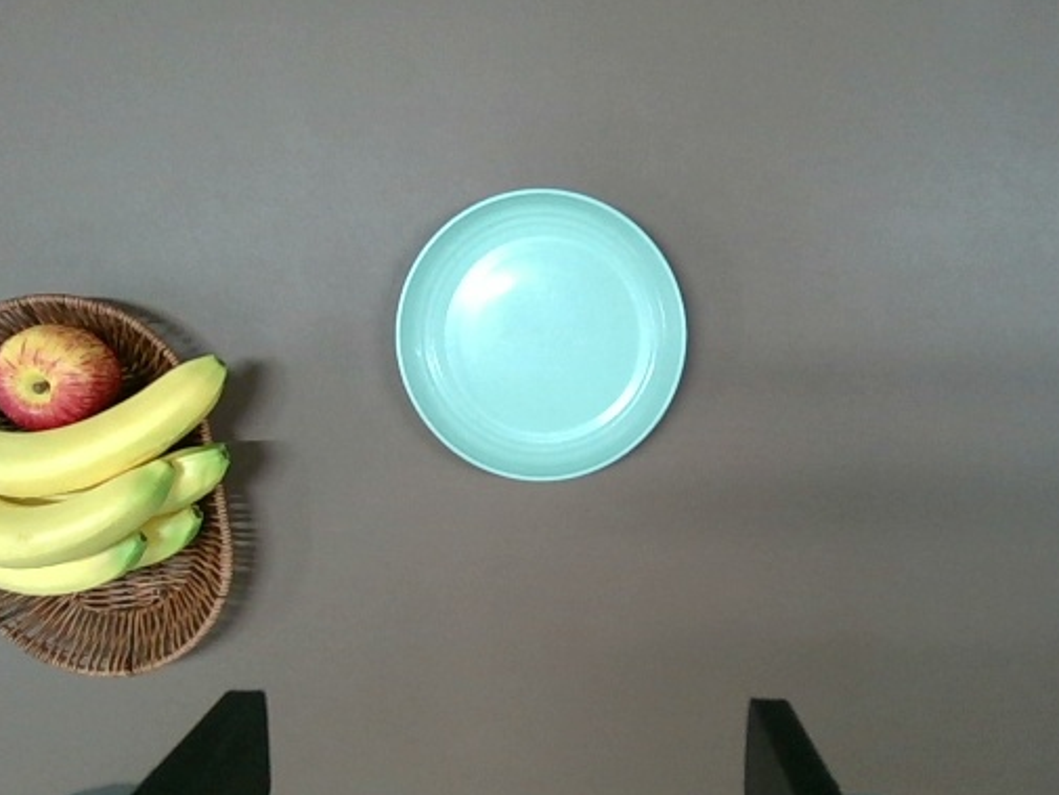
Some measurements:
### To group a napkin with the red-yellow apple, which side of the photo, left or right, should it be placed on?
left

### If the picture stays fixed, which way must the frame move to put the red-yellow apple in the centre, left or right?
left

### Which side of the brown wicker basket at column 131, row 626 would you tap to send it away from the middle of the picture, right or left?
right

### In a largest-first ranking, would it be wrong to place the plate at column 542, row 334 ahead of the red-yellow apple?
no

